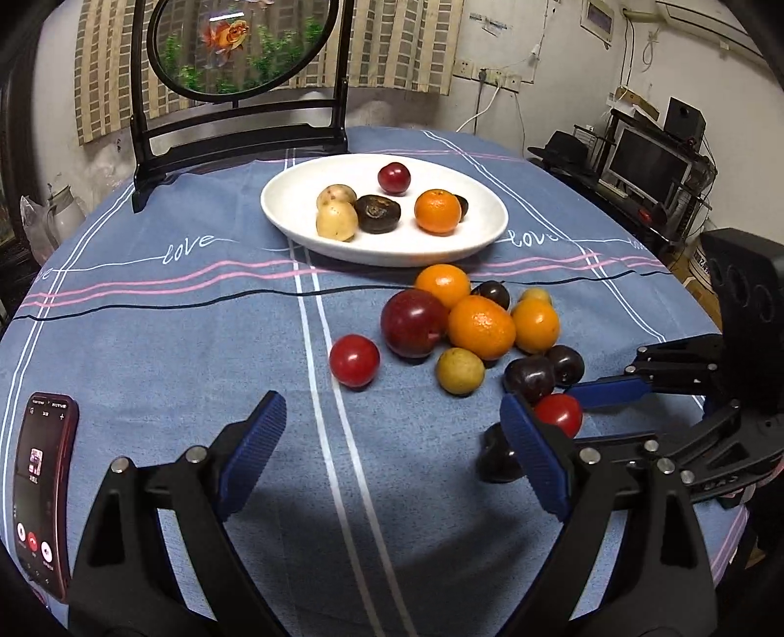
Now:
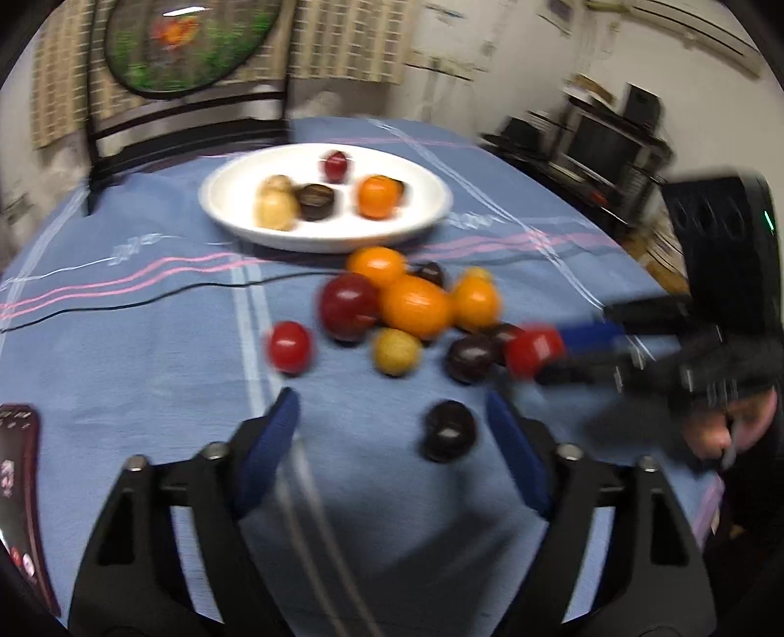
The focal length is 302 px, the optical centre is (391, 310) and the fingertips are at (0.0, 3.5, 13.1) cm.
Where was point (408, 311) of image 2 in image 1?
[473, 331]
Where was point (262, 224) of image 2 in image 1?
[323, 233]
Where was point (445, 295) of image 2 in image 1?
[506, 316]
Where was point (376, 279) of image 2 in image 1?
[440, 296]
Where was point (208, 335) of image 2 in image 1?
[266, 342]
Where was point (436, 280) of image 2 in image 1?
[498, 299]
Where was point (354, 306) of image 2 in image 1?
[420, 323]
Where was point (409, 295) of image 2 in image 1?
[474, 314]
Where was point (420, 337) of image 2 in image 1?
[483, 357]
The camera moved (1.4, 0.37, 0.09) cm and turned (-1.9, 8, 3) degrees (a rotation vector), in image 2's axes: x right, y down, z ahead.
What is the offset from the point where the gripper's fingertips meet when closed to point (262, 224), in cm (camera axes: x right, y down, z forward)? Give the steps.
In image 1: (323, 233)
Lens distortion: too large to triangulate
Depth by eye: about 22.5 cm
Right of the camera: about -10.6 cm
Down from the camera: about -7.1 cm
From the fingertips = (right, down, depth) - fingertips = (-10.6, -7.1, 22.5) - (0.0, 3.5, 13.1) = (-10.6, -10.6, 9.4) cm
Between the fingers? no
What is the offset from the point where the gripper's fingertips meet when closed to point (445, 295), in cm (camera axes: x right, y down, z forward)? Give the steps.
In image 1: (506, 316)
Lens distortion: too large to triangulate
Depth by eye: about 18.4 cm
Right of the camera = (x - centre x) * depth / focal length = (445 - 391) * 18.4 / 302 = 3.3 cm
Down from the camera = (y - centre y) * depth / focal length = (295 - 310) * 18.4 / 302 = -0.9 cm
From the fingertips = (right, down, depth) - fingertips = (3.3, -0.9, 18.4) - (0.0, 3.5, 13.1) = (3.3, -4.4, 5.3) cm
Between the fingers? no
